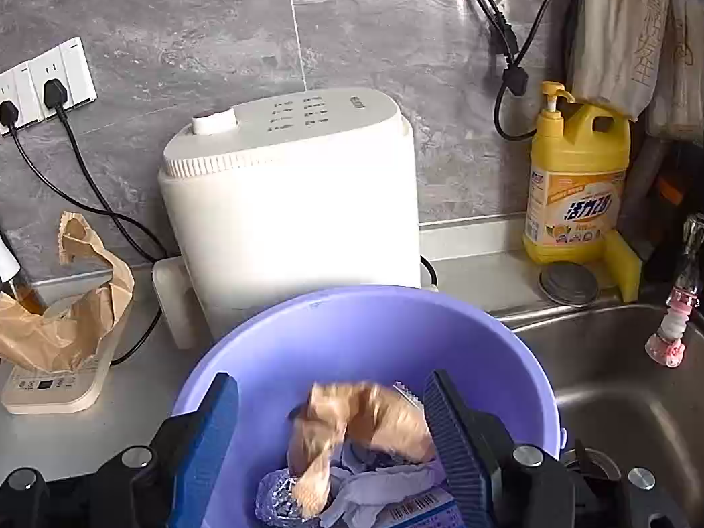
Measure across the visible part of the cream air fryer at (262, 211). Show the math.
Physical span ≈ 18.2 cm
Endpoints: (176, 234), (414, 173)
Span in the image = sqrt((414 - 176)^2 + (234 - 173)^2) = 246 px
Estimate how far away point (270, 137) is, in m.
0.265
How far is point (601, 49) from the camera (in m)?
0.342
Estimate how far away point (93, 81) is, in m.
0.409
